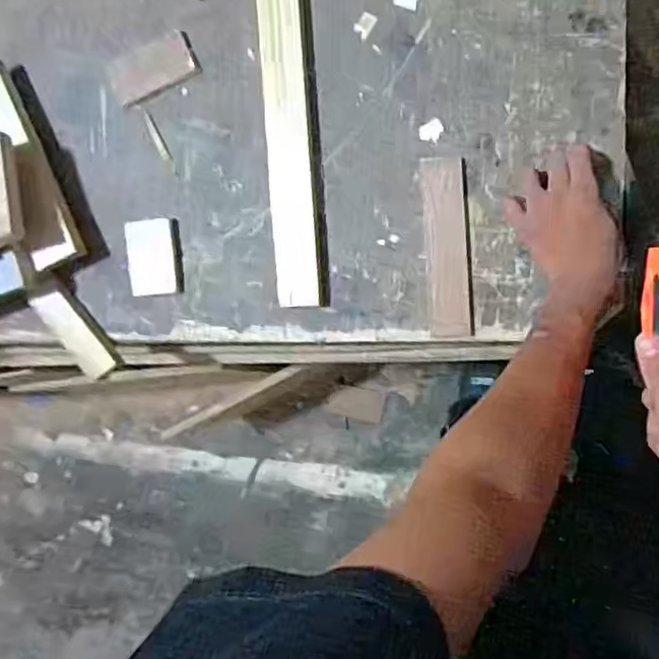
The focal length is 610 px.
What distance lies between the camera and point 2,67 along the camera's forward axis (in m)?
0.654

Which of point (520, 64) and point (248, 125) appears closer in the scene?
point (520, 64)

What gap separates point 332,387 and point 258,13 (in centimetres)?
101.7

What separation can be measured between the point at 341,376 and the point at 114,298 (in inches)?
34.33

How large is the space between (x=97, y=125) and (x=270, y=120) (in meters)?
0.189

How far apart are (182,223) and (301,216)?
130 mm

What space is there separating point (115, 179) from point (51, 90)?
11.0 centimetres

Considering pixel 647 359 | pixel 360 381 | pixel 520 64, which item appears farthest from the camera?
pixel 360 381

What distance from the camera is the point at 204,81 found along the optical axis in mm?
635

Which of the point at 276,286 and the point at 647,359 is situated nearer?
the point at 647,359

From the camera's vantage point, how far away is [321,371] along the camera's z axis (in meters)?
1.505

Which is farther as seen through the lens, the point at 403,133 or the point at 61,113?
the point at 61,113

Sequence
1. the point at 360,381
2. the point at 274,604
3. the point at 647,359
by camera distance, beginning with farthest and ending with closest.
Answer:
the point at 360,381 > the point at 647,359 > the point at 274,604

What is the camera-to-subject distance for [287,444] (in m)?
1.568

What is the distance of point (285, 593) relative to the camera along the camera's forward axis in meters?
0.282

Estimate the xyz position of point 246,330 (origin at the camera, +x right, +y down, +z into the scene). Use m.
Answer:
(-0.083, 0.000, 0.650)

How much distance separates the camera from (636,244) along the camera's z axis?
55.98 inches

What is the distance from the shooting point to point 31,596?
5.798ft

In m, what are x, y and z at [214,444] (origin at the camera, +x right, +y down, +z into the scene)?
(-0.271, 0.277, 1.553)

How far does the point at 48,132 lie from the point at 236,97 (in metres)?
0.198

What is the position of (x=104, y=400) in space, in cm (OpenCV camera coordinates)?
(-56.4, 17.7, 164.8)

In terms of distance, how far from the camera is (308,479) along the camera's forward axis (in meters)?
1.587

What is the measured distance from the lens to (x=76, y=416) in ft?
5.463
